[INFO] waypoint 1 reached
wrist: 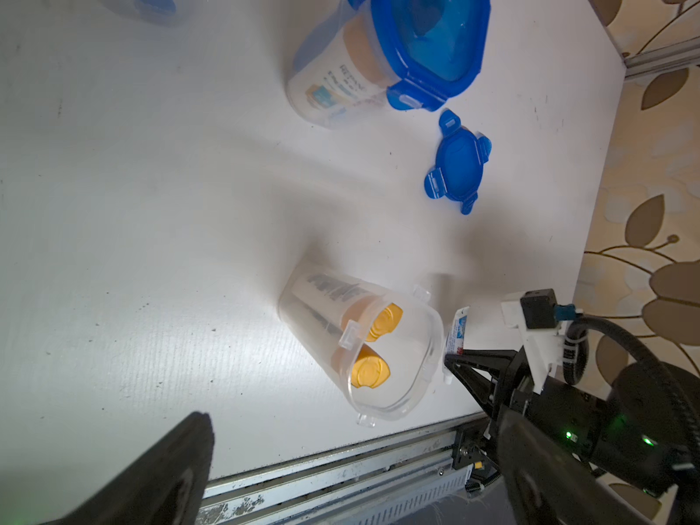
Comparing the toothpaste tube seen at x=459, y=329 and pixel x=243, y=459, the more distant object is the toothpaste tube seen at x=459, y=329.
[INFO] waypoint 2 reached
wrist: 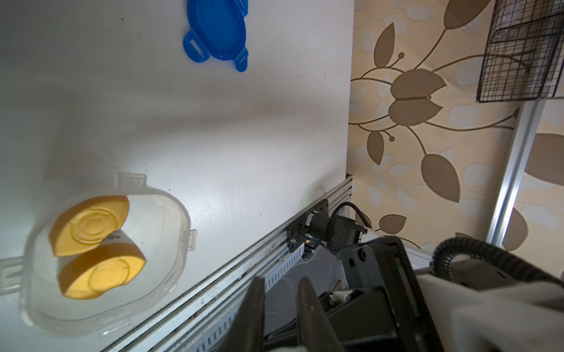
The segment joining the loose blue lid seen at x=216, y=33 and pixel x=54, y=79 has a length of 18 centimeters.
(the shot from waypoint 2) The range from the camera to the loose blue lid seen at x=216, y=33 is 27 centimeters.
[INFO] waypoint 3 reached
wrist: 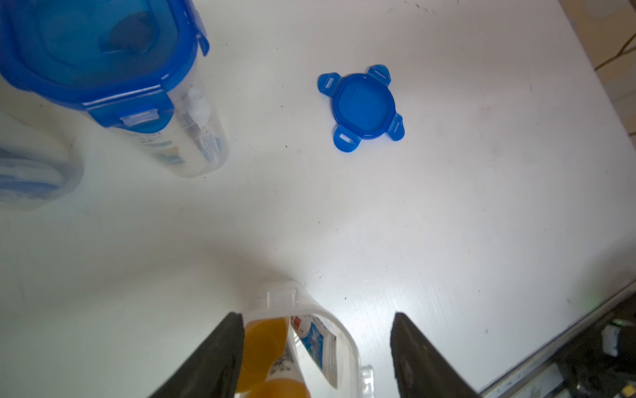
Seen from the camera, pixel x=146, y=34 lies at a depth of 11 centimeters.
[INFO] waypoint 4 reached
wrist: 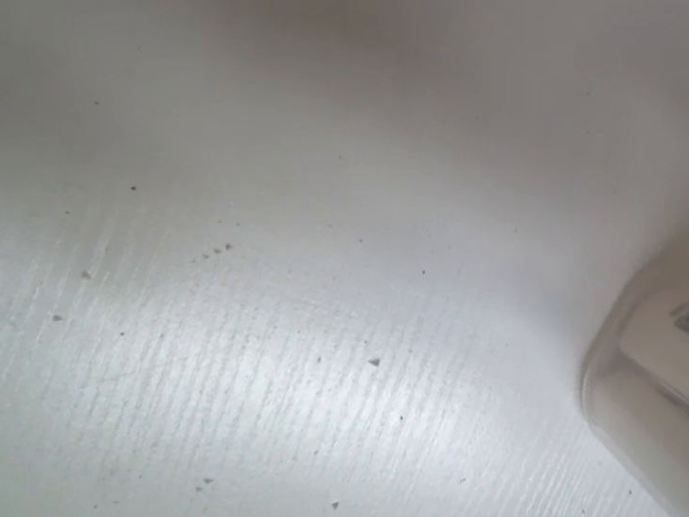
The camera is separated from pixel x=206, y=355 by 18 centimeters.
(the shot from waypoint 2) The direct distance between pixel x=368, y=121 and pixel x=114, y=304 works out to 73 centimeters.
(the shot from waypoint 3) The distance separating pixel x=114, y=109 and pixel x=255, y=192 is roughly 15 centimeters.
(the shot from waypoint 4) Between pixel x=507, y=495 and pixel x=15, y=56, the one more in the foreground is pixel x=15, y=56.
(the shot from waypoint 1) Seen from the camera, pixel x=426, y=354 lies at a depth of 21 centimeters.
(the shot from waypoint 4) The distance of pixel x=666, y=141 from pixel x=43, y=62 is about 17 centimeters.
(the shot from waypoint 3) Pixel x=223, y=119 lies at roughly 25 centimeters from the camera.
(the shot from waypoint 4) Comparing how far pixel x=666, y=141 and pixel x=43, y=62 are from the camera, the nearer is pixel x=43, y=62.
